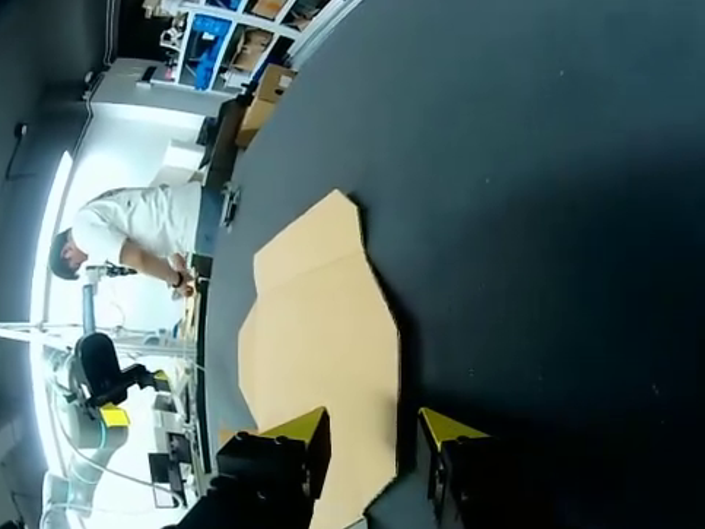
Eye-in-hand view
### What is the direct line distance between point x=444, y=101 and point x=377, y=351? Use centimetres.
Somewhere around 12.2 cm.

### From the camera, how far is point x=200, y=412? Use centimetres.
Roughly 119.1 cm.

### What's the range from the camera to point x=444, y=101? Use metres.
The camera is 0.127 m from point x=444, y=101.

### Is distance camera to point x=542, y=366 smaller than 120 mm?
Yes.

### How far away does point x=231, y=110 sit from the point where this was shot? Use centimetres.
About 191.1 cm.

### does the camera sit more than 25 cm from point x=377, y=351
No.

